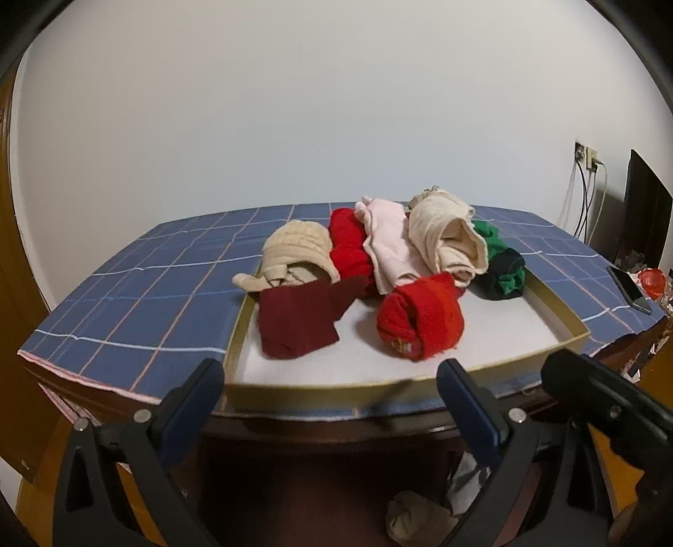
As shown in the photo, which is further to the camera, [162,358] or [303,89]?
[303,89]

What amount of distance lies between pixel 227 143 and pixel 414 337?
0.62 meters

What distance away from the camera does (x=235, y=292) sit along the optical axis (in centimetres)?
27.6

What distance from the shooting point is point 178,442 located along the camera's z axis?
0.06 m

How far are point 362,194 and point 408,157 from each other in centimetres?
15.2

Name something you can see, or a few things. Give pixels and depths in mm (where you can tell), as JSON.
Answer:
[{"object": "phone", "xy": [631, 290]}, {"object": "shallow cardboard drawer", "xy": [320, 389], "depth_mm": 134}, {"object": "bright red roll", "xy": [421, 316], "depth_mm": 163}, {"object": "dark screen", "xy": [644, 211]}, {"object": "blue checked cloth", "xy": [139, 286], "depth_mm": 304}]

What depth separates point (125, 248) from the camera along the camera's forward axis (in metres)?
0.47

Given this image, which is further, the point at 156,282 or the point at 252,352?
the point at 156,282

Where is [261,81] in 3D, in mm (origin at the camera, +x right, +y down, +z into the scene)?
(-160, -490, 451)

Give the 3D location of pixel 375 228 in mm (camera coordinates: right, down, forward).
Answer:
(45, -57, 242)

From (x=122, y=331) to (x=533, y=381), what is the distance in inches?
15.68

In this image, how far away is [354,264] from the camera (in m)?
0.23

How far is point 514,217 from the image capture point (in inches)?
20.77

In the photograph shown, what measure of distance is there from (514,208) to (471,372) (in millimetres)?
740

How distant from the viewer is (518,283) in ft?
0.72

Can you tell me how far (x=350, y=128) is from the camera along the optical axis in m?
0.52

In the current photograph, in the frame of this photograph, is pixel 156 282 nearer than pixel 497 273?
No

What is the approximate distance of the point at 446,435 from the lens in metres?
0.13
